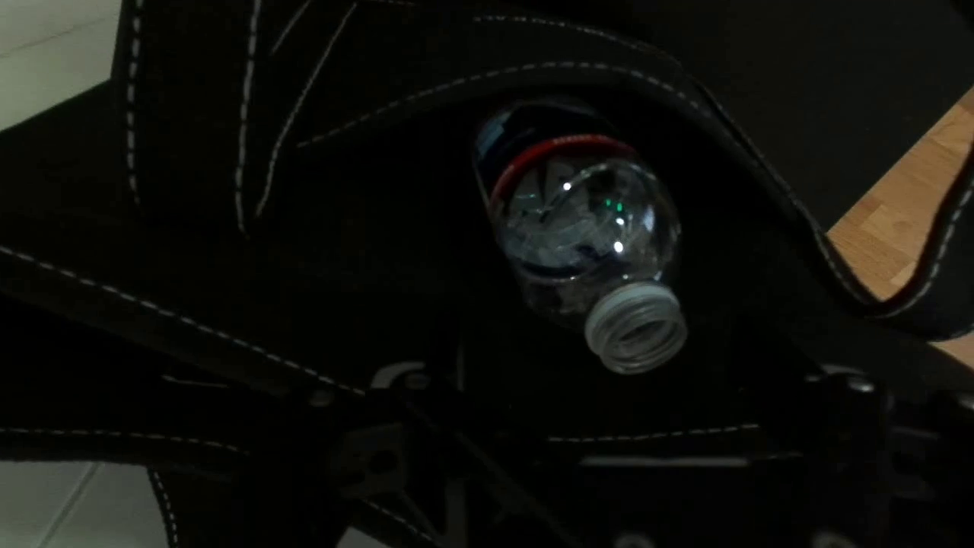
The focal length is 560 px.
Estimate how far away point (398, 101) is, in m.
0.183
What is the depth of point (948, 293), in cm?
15.6
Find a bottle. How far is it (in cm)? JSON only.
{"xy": [576, 199], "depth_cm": 16.8}
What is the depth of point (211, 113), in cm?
13.4
